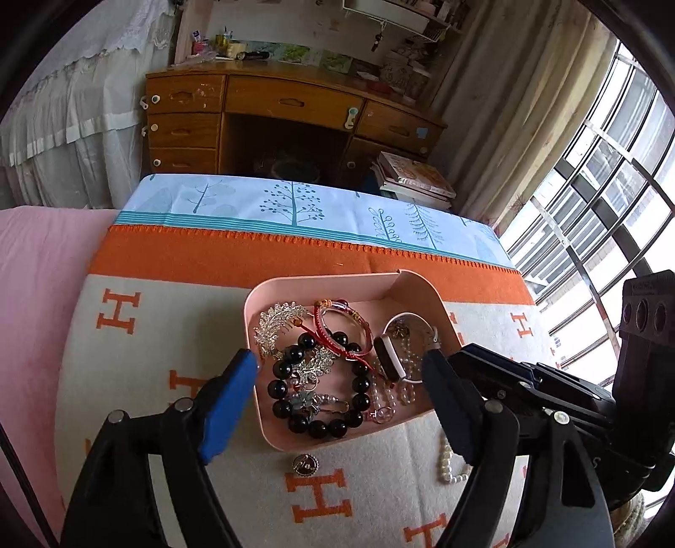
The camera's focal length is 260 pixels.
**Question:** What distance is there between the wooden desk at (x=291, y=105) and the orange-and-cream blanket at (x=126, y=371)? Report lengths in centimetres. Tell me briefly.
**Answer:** Approximately 90.8cm.

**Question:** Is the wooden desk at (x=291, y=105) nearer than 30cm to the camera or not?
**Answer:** no

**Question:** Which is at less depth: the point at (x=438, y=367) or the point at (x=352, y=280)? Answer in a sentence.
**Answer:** That's the point at (x=438, y=367).

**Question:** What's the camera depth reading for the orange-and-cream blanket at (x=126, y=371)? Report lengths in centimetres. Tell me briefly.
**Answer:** 15.4cm, roughly.

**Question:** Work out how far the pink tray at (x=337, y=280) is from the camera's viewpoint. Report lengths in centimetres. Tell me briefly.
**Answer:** About 21.9cm.

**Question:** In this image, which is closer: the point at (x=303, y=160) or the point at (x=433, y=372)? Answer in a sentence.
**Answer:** The point at (x=433, y=372) is closest.

